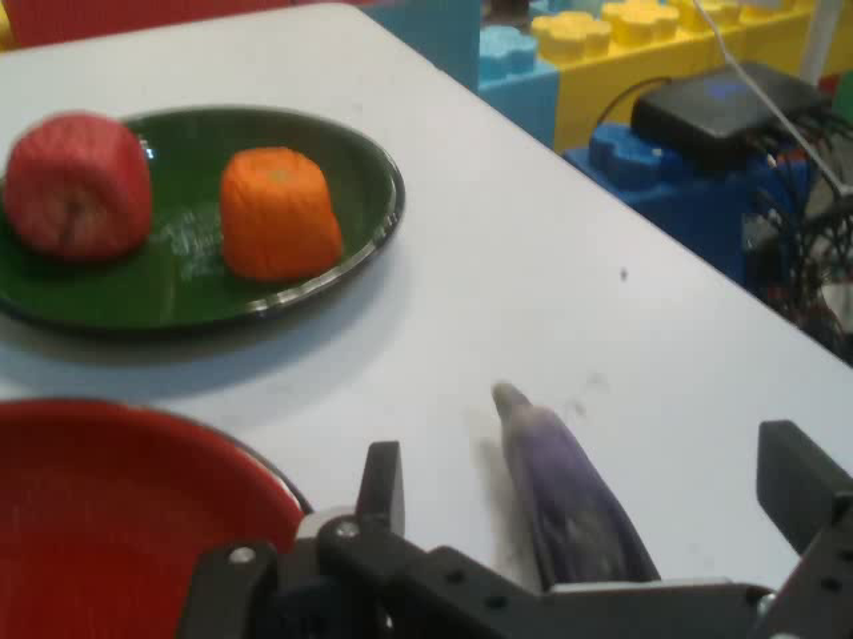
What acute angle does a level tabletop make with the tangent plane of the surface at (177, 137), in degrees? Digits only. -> 48
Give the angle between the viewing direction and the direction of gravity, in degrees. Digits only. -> 51
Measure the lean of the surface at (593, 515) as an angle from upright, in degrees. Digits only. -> 83
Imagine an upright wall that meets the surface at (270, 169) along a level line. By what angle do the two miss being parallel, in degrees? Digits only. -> 86
